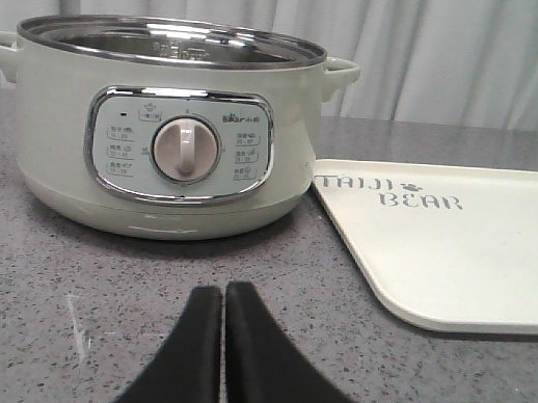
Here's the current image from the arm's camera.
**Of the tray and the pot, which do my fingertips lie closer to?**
That would be the pot.

